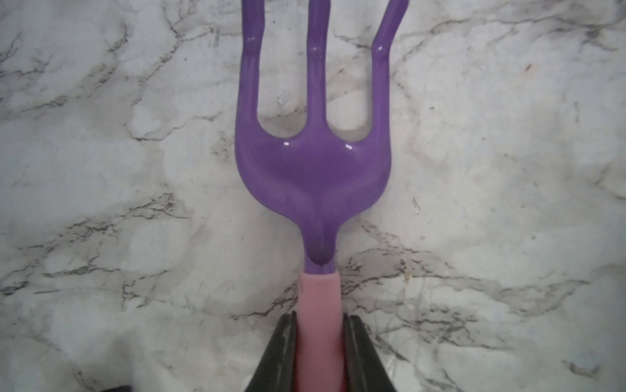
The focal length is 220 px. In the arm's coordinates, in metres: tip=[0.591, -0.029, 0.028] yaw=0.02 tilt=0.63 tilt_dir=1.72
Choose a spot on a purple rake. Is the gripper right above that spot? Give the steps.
Purple rake: at (313, 169)
Spot straight below the gripper: (316, 324)
Offset right in the image ~ -0.001 m
Offset up in the image ~ 0.065 m
Image right, in the arm's axes = (cos(yaw), sin(yaw)) = (cos(0.02), sin(0.02)) = (1.000, 0.020)
Image up, in the arm's axes = (-sin(yaw), cos(yaw)) = (-0.020, 1.000)
Move = offset right * image right + offset up * image up = -0.001 * (1.000, 0.020) + 0.065 * (-0.020, 1.000) = (-0.002, 0.065) m
Goal = tip + move = (0.591, -0.029) + (-0.002, 0.065) = (0.589, 0.036) m
Distance to move = sqrt((-0.002)**2 + 0.065**2) = 0.065 m
Lined up (within 0.02 m)? 0.065 >= 0.02, so no
